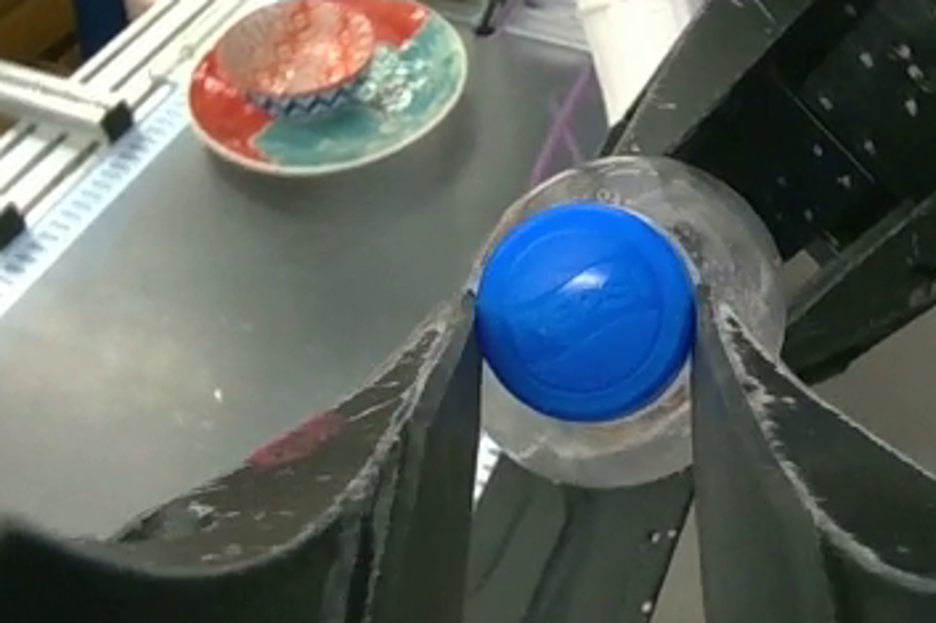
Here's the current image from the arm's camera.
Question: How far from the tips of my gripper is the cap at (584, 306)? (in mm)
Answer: 14 mm.

